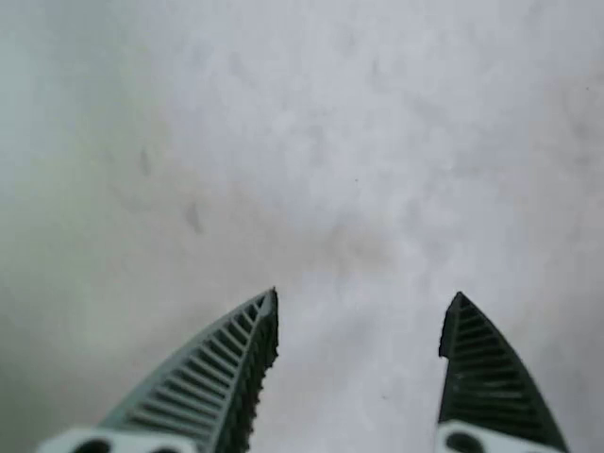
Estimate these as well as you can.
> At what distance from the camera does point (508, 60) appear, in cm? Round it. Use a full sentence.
Along the camera's viewing axis, point (508, 60) is 14 cm out.
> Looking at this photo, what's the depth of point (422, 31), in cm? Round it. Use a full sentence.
From the viewpoint of this photo, point (422, 31) is 15 cm away.
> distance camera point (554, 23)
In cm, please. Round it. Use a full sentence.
The estimated depth of point (554, 23) from the camera is 14 cm.
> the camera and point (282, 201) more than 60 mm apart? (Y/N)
Y
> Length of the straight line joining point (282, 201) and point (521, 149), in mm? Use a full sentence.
The actual distance between point (282, 201) and point (521, 149) is close to 82 mm.
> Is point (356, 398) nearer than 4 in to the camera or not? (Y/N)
N
